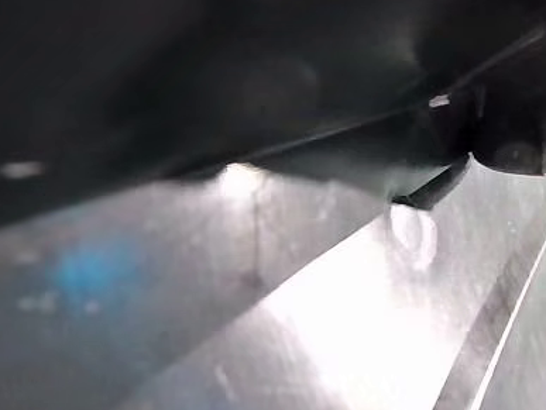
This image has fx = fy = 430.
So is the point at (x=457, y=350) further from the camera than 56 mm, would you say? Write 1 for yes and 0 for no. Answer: 1
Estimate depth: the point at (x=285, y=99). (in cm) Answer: 8.1
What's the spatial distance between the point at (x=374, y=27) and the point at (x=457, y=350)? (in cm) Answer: 8.5
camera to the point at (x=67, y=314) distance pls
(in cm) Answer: 6.7
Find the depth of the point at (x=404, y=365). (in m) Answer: 0.100
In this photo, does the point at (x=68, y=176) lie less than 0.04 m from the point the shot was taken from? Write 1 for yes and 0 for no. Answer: 0
